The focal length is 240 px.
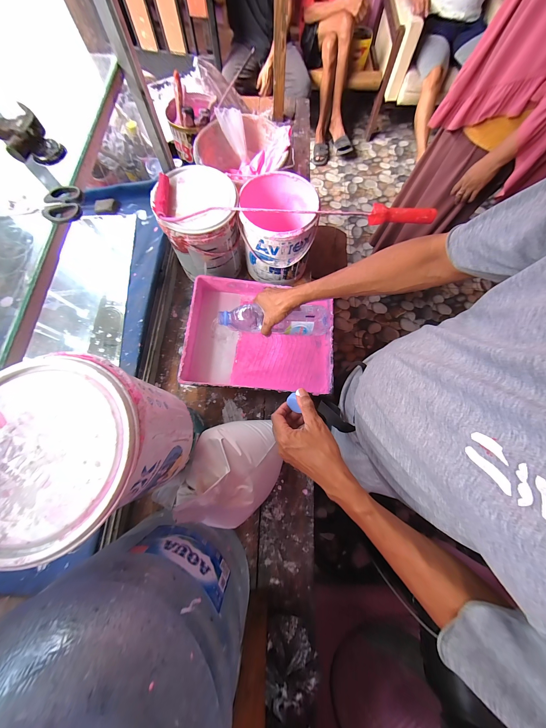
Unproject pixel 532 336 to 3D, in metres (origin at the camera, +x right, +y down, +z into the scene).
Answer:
(0.215, -0.023, 0.195)

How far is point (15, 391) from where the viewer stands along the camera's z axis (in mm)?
229

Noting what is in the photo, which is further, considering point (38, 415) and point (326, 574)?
point (326, 574)

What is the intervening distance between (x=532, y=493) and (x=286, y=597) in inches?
21.38

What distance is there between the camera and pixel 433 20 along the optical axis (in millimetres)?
1439

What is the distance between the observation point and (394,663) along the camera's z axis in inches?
19.29

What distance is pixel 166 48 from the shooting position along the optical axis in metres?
1.483

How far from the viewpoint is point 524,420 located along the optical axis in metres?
0.166

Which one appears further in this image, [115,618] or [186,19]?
[186,19]

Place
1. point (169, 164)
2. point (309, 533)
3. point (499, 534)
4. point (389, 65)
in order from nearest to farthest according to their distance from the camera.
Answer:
point (499, 534), point (309, 533), point (169, 164), point (389, 65)

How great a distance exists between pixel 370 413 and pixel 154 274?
0.607 m

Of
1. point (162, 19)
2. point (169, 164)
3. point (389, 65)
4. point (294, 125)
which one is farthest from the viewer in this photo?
point (389, 65)

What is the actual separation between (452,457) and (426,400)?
0.061 m

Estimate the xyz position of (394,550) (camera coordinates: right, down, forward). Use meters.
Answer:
(0.135, 0.207, 0.262)

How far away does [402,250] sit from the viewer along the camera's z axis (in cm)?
34.6

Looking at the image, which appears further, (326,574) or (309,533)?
(326,574)

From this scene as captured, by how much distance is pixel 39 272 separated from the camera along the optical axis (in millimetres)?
324

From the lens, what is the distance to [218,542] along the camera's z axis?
0.405 m

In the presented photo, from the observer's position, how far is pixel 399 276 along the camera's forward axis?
0.357 meters

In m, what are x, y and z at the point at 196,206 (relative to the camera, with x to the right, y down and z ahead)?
(-0.161, -0.333, 0.499)

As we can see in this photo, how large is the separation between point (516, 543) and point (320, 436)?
18.6 cm

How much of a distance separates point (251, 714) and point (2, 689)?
0.859ft

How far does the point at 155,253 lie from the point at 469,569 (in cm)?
83.4
